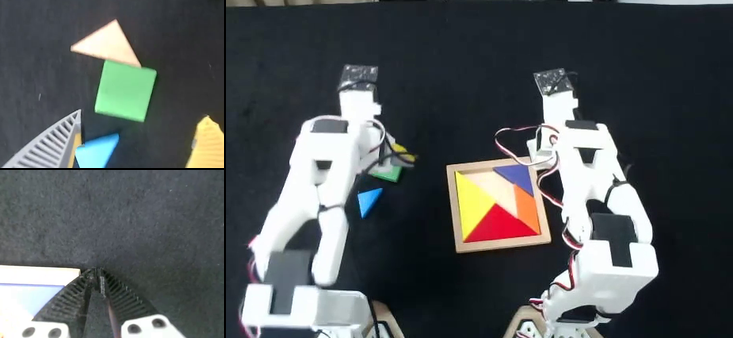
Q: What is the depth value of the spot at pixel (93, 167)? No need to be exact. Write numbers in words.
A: six inches
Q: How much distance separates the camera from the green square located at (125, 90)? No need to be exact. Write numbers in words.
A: six inches
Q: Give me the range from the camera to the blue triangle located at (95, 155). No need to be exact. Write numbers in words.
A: six inches
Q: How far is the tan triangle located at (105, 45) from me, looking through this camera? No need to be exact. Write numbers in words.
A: six inches
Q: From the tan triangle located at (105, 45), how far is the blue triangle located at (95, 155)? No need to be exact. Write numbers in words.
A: three inches
